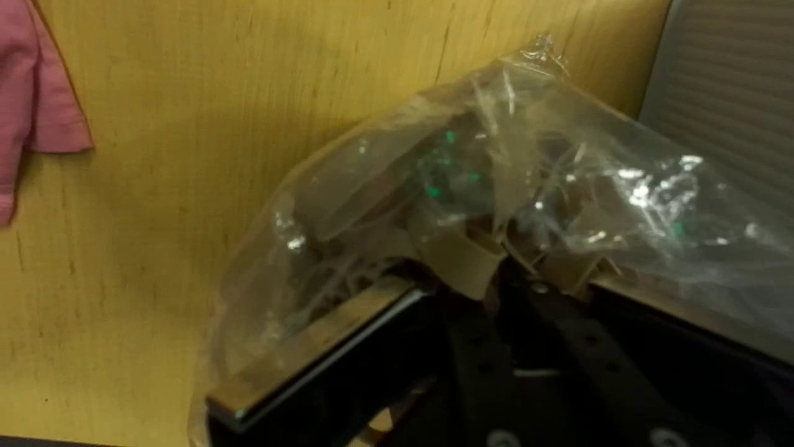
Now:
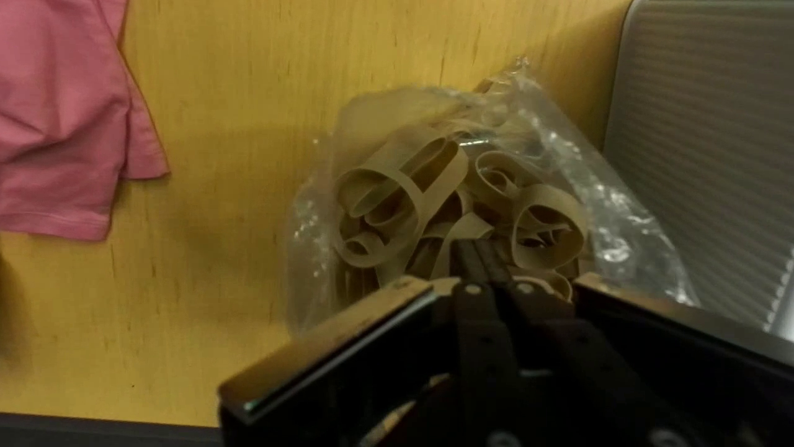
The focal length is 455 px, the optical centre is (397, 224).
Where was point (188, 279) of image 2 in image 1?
[117, 279]
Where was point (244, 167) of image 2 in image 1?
[189, 147]
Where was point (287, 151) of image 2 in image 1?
[245, 130]
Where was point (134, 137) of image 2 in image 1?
[45, 99]
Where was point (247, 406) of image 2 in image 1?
on the gripper
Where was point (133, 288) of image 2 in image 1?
[46, 285]
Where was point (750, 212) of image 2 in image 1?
out of view
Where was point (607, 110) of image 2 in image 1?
[637, 110]
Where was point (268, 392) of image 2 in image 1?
on the gripper
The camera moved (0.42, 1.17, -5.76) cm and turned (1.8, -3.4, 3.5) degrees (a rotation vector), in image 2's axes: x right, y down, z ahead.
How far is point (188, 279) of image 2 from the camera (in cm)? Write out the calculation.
In image 1: (117, 279)
Lens distortion: small
Without the rotation = (117, 279) rotated by (-1.8, 3.4, -3.5) degrees = (156, 307)
Parallax in x = 156 - 188 = -32 px
Pixels from centre = 156 - 397 = -241 px
Depth = (focal length · move right - pixels from centre · move ahead) / parallax = (455 · 0.42 - (-241) · (-5.76)) / (-32) = (191.1 - 1388.16) / (-32) = -1197.06 / (-32) = 37.4 cm
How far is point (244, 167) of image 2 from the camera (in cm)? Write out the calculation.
In image 1: (189, 147)
Lens distortion: small
Without the rotation = (189, 147) rotated by (-1.8, 3.4, -3.5) degrees = (218, 175)
Parallax in x = 218 - 244 = -26 px
Pixels from centre = 218 - 397 = -179 px
Depth = (focal length · move right - pixels from centre · move ahead) / parallax = (455 · 0.42 - (-179) · (-5.76)) / (-26) = (191.1 - 1031.04) / (-26) = -839.94 / (-26) = 32.3 cm
